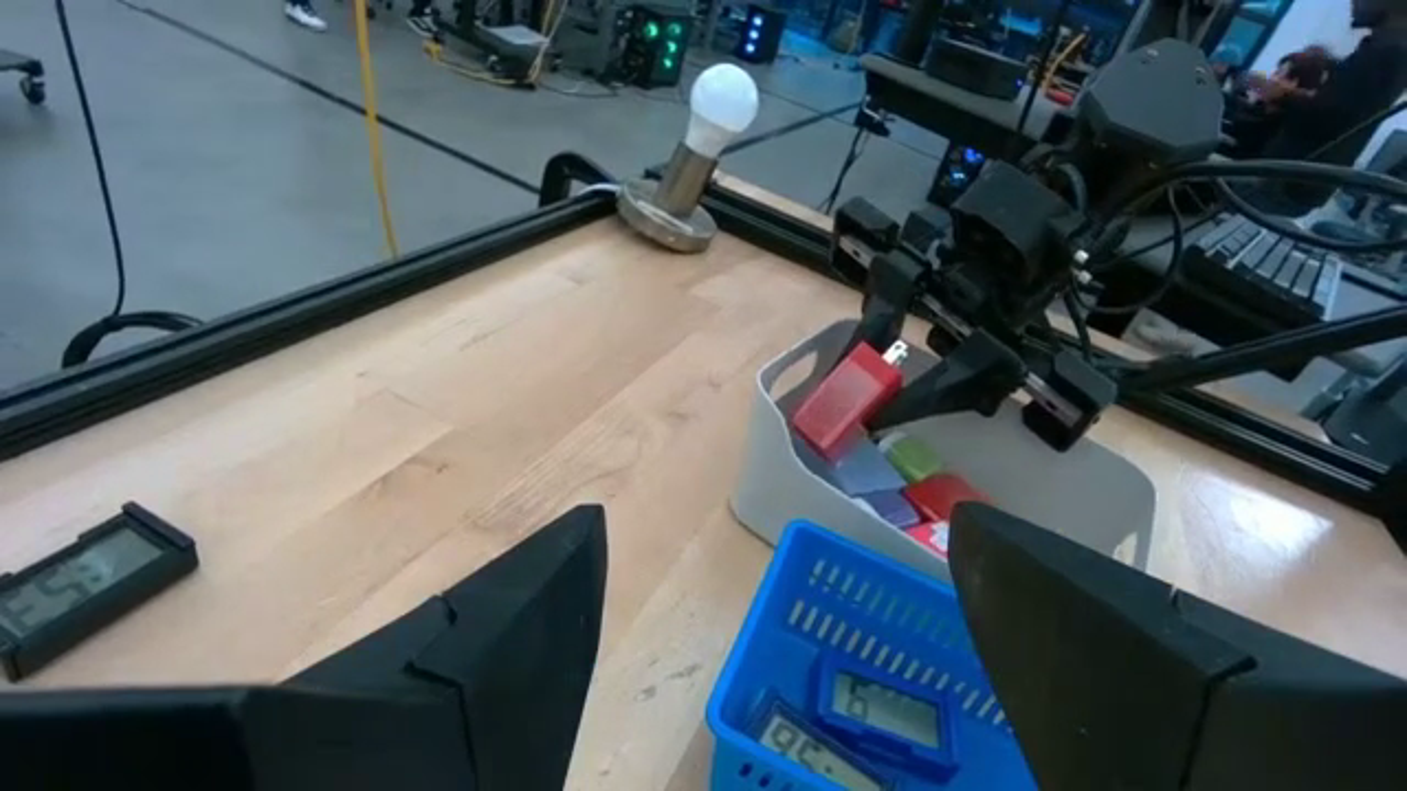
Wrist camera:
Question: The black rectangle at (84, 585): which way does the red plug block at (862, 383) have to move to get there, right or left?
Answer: Left

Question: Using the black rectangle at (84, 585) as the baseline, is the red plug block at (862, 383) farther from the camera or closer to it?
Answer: Farther

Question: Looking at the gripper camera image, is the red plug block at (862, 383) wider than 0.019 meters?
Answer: Yes

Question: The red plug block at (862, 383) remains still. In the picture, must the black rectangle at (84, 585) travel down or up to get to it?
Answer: Up

